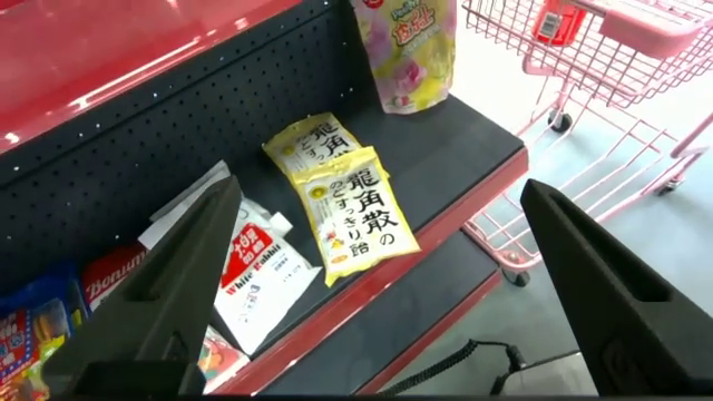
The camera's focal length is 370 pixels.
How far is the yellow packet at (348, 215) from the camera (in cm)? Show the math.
Actual span ≈ 12.5 cm
Edges: (312, 230), (394, 197)
Apparent span = √((394 - 312)² + (230 - 197)²) = 88 px
Distance = focal length · actual span / apparent span = 370 · 12.5 / 88 = 52.6 cm
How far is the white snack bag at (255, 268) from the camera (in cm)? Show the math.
Actual span ≈ 12.1 cm
Edges: (219, 312), (281, 238)
Apparent span = √((281 - 219)² + (312 - 238)²) = 97 px
Distance = focal length · actual span / apparent span = 370 · 12.1 / 97 = 46.2 cm
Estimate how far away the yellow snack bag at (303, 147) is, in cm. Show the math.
Actual span ≈ 12.6 cm
Edges: (275, 163), (342, 127)
Apparent span = √((342 - 275)² + (163 - 127)²) = 76 px
Distance = focal length · actual span / apparent span = 370 · 12.6 / 76 = 61.3 cm
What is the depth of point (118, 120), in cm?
46.6
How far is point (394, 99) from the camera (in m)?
0.63
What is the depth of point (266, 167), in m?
0.61
